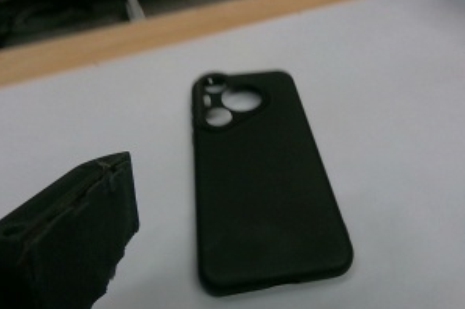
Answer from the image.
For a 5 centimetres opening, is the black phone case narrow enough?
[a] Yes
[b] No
b
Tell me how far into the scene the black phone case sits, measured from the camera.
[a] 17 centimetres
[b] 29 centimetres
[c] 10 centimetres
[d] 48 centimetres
a
